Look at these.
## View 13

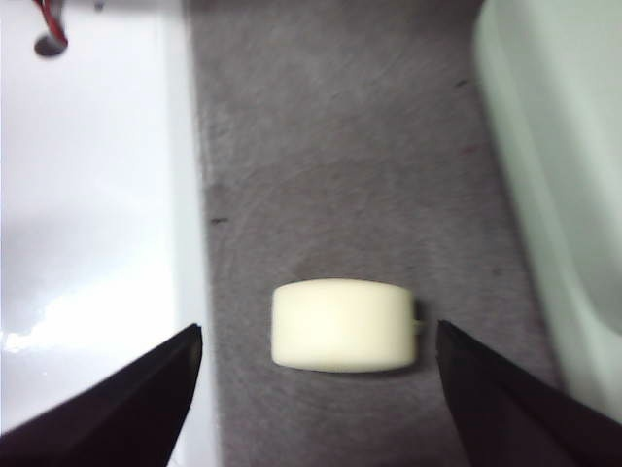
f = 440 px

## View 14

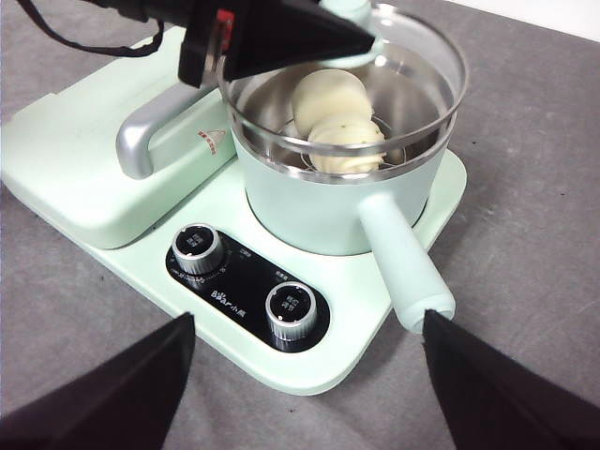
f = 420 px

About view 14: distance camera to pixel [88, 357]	0.323 m
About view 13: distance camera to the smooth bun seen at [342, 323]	0.169 m
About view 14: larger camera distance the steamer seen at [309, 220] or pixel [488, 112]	Pixel [488, 112]
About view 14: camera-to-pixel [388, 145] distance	0.237 m
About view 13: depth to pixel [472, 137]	0.233 m
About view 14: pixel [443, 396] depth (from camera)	0.106 m
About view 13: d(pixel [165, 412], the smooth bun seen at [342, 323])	0.083 m
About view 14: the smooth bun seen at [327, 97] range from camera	0.317 m
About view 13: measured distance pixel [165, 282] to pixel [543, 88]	0.183 m
